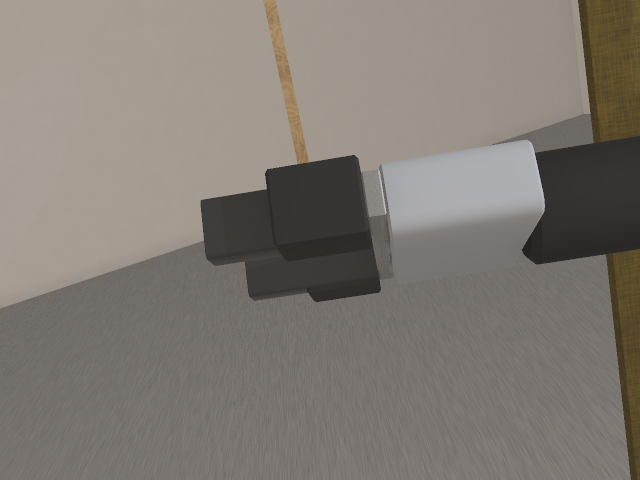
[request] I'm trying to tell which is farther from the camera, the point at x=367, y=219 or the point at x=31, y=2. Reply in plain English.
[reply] the point at x=31, y=2
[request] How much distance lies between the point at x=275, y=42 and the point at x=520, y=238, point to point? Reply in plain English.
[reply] I'd say 208.7 centimeters.
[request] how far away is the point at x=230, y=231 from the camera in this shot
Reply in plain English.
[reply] About 25.8 centimeters from the camera.
